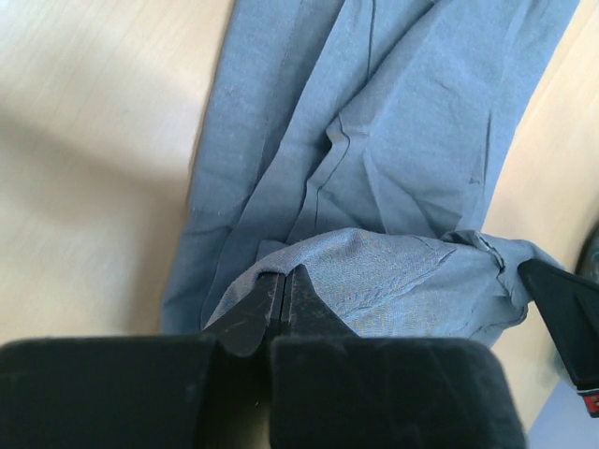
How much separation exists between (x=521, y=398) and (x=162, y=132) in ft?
2.224

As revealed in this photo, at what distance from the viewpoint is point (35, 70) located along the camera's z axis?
133 mm

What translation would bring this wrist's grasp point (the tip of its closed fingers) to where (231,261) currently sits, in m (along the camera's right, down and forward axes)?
(-0.033, 0.001, 0.052)

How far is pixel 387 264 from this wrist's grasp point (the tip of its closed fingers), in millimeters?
53

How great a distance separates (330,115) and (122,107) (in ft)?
0.337

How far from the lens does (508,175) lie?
1.113 feet

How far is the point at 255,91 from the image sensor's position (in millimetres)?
176

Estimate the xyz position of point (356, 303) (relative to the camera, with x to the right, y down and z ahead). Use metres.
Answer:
(0.024, 0.032, 0.161)

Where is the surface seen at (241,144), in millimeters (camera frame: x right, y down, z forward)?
(-30, -43, 183)

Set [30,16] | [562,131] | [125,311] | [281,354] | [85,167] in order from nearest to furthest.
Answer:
1. [281,354]
2. [30,16]
3. [85,167]
4. [125,311]
5. [562,131]

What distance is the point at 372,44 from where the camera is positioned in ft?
0.650

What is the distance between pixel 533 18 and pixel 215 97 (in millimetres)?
250

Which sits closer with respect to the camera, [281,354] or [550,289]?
[281,354]

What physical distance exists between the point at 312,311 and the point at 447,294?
14.5 cm

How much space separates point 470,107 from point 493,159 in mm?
63

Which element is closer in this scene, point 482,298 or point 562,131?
point 482,298

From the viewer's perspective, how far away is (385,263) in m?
0.175

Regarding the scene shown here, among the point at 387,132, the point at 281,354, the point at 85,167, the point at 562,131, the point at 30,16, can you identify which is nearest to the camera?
the point at 281,354

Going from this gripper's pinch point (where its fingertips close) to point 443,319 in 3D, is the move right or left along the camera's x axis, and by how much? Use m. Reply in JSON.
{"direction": "right", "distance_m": 0.087}

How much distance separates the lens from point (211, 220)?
0.190 metres

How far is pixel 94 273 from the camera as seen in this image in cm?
16.6

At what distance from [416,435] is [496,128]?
30.6 cm

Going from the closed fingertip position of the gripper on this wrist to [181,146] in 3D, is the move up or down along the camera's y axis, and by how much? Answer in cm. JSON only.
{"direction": "up", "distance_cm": 5.5}

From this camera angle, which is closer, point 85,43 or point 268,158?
point 85,43

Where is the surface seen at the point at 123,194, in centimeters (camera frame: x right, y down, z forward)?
(-8.0, -1.6, 16.3)

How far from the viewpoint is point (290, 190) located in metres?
0.202

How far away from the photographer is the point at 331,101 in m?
0.197
